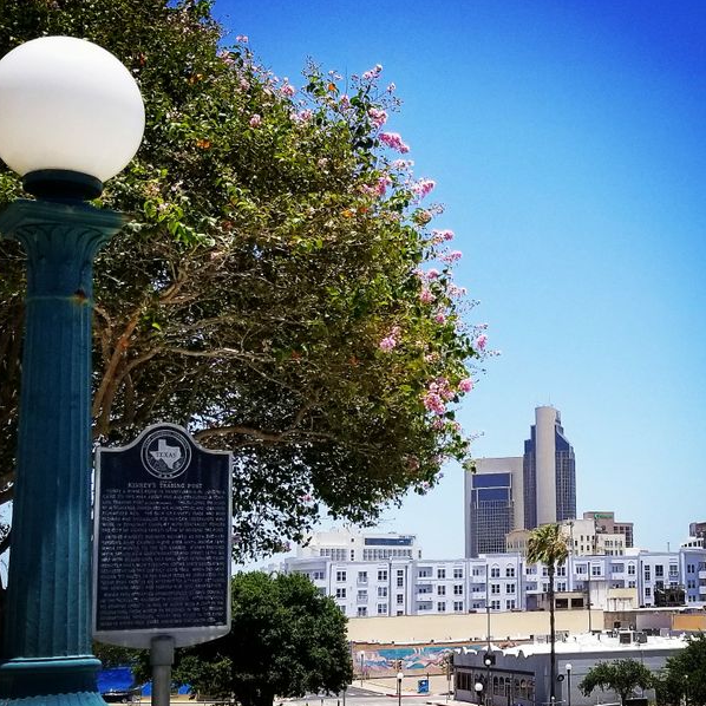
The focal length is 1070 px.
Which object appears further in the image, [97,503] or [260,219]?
[260,219]

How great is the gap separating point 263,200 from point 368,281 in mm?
2063

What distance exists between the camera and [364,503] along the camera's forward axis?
822 inches

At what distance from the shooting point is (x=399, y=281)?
1818 centimetres

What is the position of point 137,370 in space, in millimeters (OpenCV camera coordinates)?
(-3829, 306, 19014)

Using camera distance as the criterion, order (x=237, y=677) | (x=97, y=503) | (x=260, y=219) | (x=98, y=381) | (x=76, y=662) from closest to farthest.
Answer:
(x=76, y=662) → (x=97, y=503) → (x=260, y=219) → (x=98, y=381) → (x=237, y=677)

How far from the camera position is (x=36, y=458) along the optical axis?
19.4 ft

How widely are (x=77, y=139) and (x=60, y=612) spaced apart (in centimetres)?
263

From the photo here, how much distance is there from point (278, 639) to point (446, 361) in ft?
96.8

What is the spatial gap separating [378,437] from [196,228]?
5676 mm

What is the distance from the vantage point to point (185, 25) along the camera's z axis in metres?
18.8

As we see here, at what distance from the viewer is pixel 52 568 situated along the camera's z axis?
580cm

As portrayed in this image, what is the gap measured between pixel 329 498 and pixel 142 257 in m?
7.03

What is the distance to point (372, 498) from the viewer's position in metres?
20.8

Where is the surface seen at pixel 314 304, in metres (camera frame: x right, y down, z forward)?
(-0.59, -0.76, 16.52)

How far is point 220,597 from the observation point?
965cm

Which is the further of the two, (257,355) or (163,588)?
(257,355)

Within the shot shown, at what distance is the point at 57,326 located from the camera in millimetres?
6149

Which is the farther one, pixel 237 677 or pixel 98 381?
pixel 237 677

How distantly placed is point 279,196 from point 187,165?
1.46 m

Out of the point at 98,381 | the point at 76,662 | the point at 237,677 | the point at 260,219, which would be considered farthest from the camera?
the point at 237,677

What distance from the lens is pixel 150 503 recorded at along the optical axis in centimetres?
940

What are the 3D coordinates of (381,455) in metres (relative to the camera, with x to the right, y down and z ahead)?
(0.51, 1.82, 18.89)
